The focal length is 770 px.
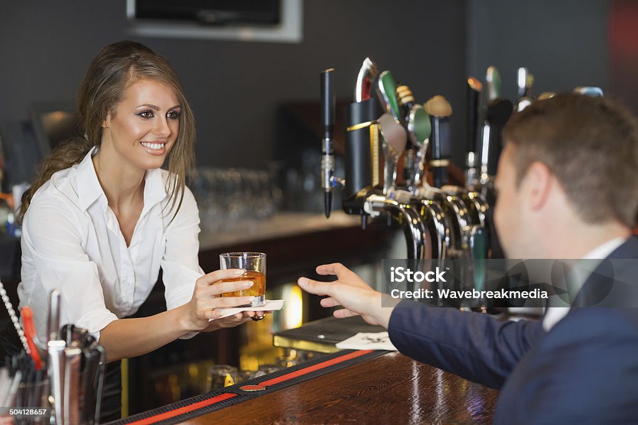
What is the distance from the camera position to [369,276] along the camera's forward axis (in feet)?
14.0

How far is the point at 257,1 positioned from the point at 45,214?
2686 mm

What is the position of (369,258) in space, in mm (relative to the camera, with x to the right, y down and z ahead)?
(279, 256, 4254)

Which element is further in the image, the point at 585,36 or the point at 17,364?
the point at 585,36

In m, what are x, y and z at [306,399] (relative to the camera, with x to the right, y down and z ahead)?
(-0.02, 0.36, 1.48)

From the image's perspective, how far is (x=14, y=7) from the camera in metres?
3.18

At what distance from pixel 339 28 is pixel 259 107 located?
0.86 metres

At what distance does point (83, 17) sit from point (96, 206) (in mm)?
1776

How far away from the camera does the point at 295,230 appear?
3805 mm

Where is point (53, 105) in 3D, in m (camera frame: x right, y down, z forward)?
(-0.94, -0.38, 2.71)

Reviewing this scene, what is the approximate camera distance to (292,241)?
3717 millimetres

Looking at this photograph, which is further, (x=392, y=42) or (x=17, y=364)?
(x=392, y=42)

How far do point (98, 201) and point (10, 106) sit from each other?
1423mm

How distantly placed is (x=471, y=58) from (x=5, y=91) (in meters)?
3.91

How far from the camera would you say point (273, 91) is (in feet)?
14.5

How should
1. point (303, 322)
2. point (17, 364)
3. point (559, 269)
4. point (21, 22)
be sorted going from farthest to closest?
1. point (303, 322)
2. point (21, 22)
3. point (559, 269)
4. point (17, 364)

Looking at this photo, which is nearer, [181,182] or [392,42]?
[181,182]

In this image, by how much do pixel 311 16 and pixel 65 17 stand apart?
1701mm

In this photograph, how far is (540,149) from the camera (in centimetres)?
113

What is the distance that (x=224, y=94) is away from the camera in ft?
13.6

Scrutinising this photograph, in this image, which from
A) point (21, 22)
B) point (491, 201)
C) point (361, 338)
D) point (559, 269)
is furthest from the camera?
point (21, 22)

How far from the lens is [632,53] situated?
17.8ft

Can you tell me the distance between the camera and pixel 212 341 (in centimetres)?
340
